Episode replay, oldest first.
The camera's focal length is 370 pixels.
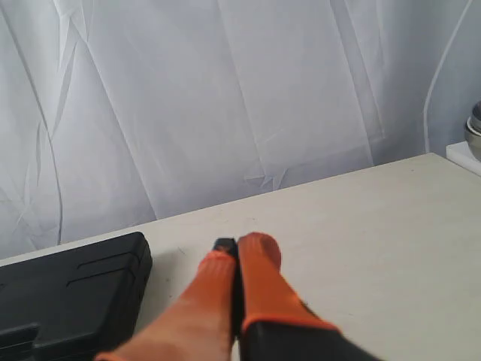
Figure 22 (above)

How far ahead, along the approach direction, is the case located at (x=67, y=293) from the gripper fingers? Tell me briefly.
Looks like 26.7 centimeters.
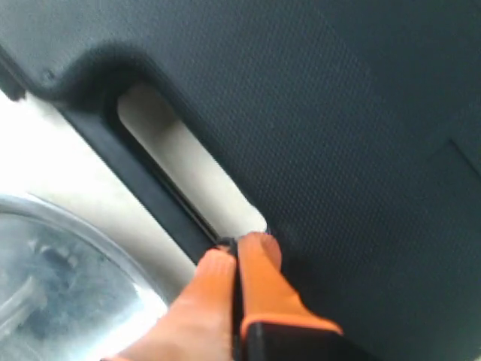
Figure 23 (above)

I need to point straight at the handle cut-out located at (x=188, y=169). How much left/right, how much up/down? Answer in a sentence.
That's 2.6 centimeters to the left and 0.0 centimeters up.
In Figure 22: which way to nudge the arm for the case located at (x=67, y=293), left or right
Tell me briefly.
The case located at (x=67, y=293)? left.
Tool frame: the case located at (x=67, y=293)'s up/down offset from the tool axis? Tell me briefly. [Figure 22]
Just 22.8 centimeters down.
